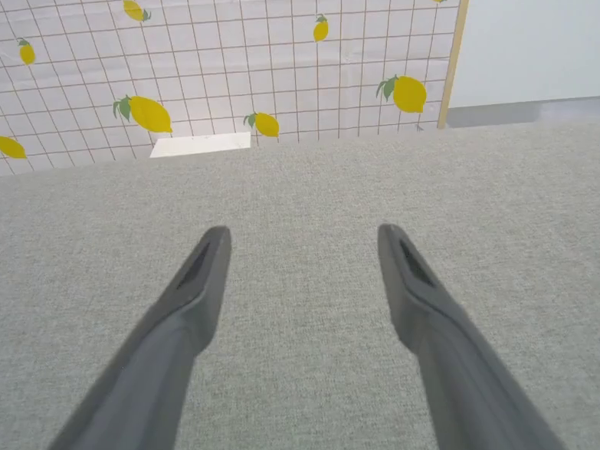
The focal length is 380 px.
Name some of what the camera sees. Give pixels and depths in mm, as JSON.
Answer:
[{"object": "lemon-print panel", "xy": [106, 64], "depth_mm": 735}]

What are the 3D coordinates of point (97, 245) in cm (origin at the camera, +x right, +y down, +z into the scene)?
(-13.9, 1.4, 25.2)

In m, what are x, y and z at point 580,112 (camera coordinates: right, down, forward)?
(0.866, -0.349, 1.141)

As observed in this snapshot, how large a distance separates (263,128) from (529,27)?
2.503ft

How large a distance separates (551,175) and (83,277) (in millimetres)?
349

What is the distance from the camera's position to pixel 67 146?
84.3 cm

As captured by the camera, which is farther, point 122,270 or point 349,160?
point 349,160

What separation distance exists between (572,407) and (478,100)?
1.11 meters

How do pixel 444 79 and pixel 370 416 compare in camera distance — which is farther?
pixel 444 79

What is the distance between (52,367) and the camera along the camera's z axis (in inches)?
7.26

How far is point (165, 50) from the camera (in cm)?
73.3

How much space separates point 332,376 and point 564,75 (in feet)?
4.18

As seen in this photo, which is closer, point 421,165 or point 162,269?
point 162,269

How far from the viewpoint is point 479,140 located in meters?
0.36

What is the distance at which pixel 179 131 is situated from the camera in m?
0.85

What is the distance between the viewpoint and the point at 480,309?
0.651 ft

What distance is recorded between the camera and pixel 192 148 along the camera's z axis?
2.703 ft

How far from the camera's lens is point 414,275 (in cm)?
9.0
